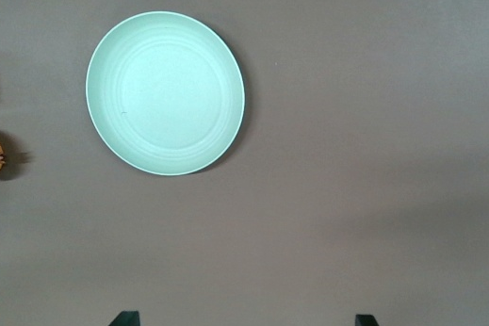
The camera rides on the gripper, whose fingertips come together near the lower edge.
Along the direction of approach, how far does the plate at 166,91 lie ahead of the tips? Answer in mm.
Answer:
391 millimeters
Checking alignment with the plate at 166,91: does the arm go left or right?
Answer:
left
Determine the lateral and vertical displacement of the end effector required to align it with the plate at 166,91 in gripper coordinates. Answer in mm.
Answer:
left by 144 millimeters; up by 157 millimeters
